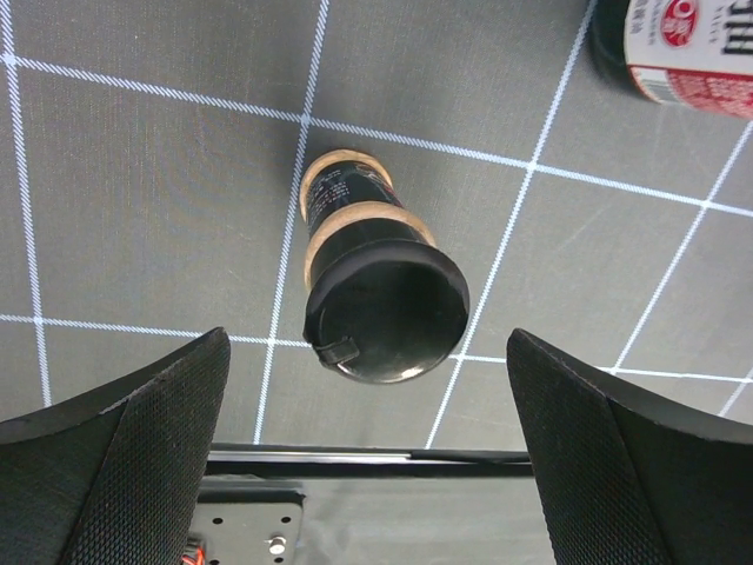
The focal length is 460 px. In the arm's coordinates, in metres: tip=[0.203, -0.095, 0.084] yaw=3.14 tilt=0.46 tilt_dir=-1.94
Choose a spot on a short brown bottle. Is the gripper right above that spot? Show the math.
Short brown bottle: pixel (380, 294)
Where the gripper would land: (340, 254)
Error right in the picture: about -0.002 m
Error up in the picture: about 0.033 m, ignoring height (the point only appears below the landing spot because of the viewpoint)
Picture right, in the arm's axes = (cos(yaw), sin(yaw)) = (cos(3.14), sin(3.14)) = (-1.000, 0.002)
Picture up, in the arm's axes = (-sin(yaw), cos(yaw)) = (-0.002, -1.000)
Move = error right * picture right + error up * picture up = -0.002 * (-1.000, 0.002) + 0.033 * (-0.002, -1.000) = (0.002, -0.033) m
Goal = tip + move = (0.203, -0.095) + (0.002, -0.033) = (0.205, -0.128) m
Distance to move = sqrt(0.002^2 + (-0.033)^2) = 0.033 m
Lined up (within 0.02 m)? 0.033 >= 0.02, so no
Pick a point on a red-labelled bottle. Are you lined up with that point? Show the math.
Red-labelled bottle: pixel (687, 47)
Where the gripper would land: (340, 254)
Error right in the picture: about 0.103 m
Error up in the picture: about 0.086 m
Picture right, in the arm's axes = (cos(yaw), sin(yaw)) = (cos(3.14), sin(3.14)) = (-1.000, 0.002)
Picture up, in the arm's axes = (-sin(yaw), cos(yaw)) = (-0.002, -1.000)
Move = error right * picture right + error up * picture up = 0.103 * (-1.000, 0.002) + 0.086 * (-0.002, -1.000) = (-0.103, -0.086) m
Goal = tip + move = (0.203, -0.095) + (-0.103, -0.086) = (0.100, -0.181) m
Distance to move = sqrt((-0.103)^2 + (-0.086)^2) = 0.134 m
Lined up (within 0.02 m)? 0.134 >= 0.02, so no
